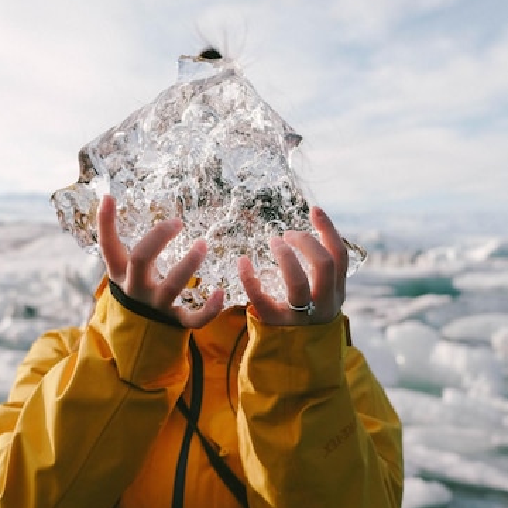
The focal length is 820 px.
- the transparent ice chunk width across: 0.270 m
